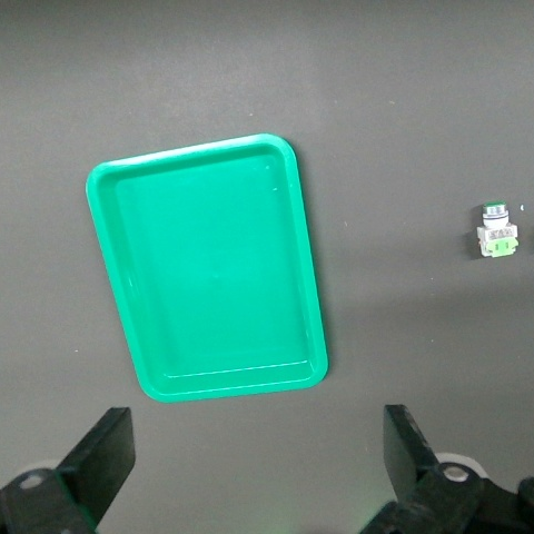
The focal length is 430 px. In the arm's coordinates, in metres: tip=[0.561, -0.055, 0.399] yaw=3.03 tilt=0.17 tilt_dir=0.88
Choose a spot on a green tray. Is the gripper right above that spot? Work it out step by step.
Green tray: pixel (203, 236)
Going straight down, the gripper lands at: (307, 252)
Error right in the picture ≈ -0.137 m
Error up in the picture ≈ 0.017 m
Picture right, in the arm's axes = (cos(yaw), sin(yaw)) = (cos(3.03), sin(3.03)) = (-0.994, 0.111)
Picture up, in the arm's axes = (-sin(yaw), cos(yaw)) = (-0.111, -0.994)
Move = error right · picture right + error up · picture up = -0.137 · (-0.994, 0.111) + 0.017 · (-0.111, -0.994) = (0.134, -0.032) m
New position = tip + move = (0.561, -0.055) + (0.134, -0.032) = (0.695, -0.087) m
Distance to move = √(0.134² + (-0.032)²) = 0.138 m
Lined up (within 0.02 m)? 0.138 ≥ 0.02, so no
